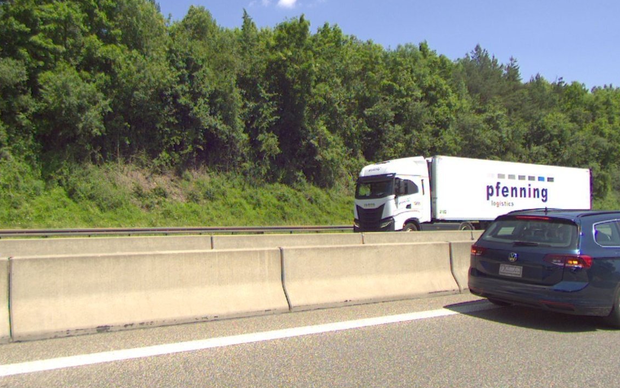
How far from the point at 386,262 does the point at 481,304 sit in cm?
144

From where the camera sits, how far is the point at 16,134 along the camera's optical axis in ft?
104

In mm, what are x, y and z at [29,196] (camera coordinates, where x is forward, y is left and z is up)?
(29070, 16164, -156)

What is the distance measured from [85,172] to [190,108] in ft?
30.1

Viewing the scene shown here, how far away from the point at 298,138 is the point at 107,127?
1663 centimetres

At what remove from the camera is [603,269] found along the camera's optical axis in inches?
276

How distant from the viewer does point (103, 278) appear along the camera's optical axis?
19.3 feet

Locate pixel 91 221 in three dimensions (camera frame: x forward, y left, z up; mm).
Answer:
(28192, 12032, -1458)

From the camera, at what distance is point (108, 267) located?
593 cm

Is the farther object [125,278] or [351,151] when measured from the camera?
[351,151]

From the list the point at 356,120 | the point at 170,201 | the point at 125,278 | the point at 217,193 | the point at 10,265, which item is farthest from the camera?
the point at 356,120

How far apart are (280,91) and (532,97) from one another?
41.1m

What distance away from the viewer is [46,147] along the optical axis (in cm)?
3257

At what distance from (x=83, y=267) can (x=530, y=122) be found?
68.6 meters

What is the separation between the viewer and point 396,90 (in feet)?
174

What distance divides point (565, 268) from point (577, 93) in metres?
76.5

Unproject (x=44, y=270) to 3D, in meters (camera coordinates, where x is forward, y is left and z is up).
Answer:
(5.49, 2.87, -0.80)

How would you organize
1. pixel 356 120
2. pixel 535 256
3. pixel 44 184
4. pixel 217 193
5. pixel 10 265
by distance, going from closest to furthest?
pixel 10 265 < pixel 535 256 < pixel 44 184 < pixel 217 193 < pixel 356 120

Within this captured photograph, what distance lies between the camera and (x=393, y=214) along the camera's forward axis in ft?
85.5

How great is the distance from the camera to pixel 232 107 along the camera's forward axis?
40420 millimetres

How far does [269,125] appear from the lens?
43.8m

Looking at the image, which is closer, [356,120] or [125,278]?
[125,278]

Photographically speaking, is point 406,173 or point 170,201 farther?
point 170,201
